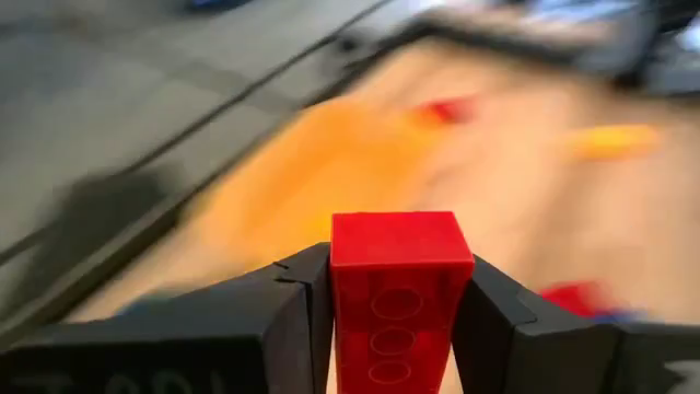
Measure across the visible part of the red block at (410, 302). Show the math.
True span ≈ 3.0 cm
Edges: (334, 302), (458, 302)
Span in the image = 458 - 334 = 124 px
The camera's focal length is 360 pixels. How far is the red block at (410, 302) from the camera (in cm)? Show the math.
Distance = focal length * true span / span in the image = 360 * 3.0 / 124 = 8.7 cm
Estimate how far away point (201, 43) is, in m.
2.479
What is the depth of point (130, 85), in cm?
211.3
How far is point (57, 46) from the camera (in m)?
2.240
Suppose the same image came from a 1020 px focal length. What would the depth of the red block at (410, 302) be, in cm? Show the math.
Distance = focal length * true span / span in the image = 1020 * 3.0 / 124 = 24.7 cm
